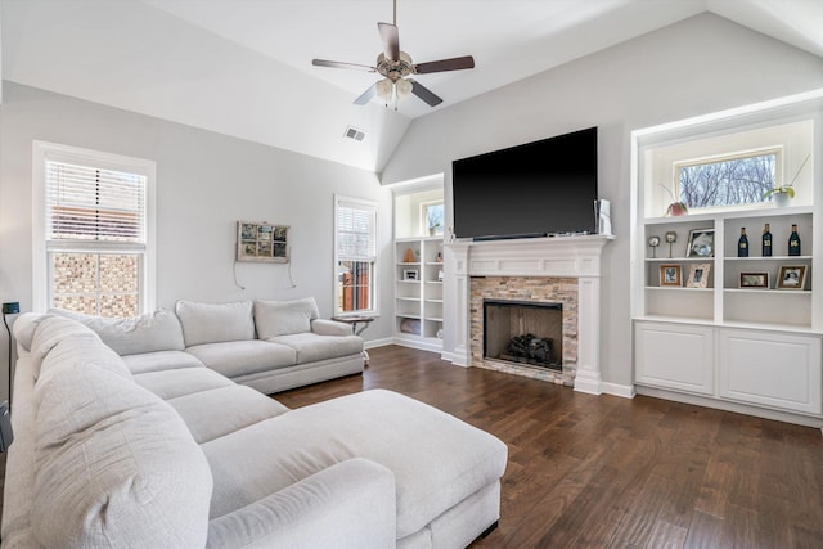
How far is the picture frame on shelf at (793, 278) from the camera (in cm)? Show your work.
Edges: (777, 277), (806, 277)
True size ~ 24.6 cm
Size in pixels = 806 - 777 = 29 px
Focal length ~ 380 px
Depth = focal length * true size / size in pixels = 380 * 24.6 / 29 = 322.3 cm
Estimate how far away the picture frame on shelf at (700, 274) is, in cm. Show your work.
Edges: (687, 276), (709, 276)
True size ~ 21.9 cm
Size in pixels = 709 - 687 = 22 px
Depth = focal length * true size / size in pixels = 380 * 21.9 / 22 = 378.3 cm
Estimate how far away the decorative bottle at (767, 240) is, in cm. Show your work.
Edges: (767, 223), (767, 257)
True size ~ 29.8 cm
Size in pixels = 257 - 223 = 34 px
Depth = focal length * true size / size in pixels = 380 * 29.8 / 34 = 333.1 cm
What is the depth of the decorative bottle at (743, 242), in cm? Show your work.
Edges: (743, 227), (743, 257)
True size ~ 27.8 cm
Size in pixels = 257 - 227 = 30 px
Depth = focal length * true size / size in pixels = 380 * 27.8 / 30 = 352.1 cm
